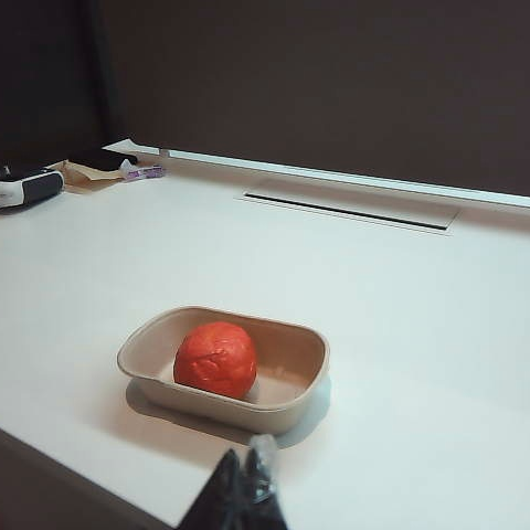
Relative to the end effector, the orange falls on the left.
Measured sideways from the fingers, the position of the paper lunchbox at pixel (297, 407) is 0.9 centimetres right.
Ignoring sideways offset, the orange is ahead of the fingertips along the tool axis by 25.1 centimetres.
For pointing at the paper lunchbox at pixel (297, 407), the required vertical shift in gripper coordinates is down.
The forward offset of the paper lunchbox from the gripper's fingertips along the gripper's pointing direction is 21.7 centimetres.
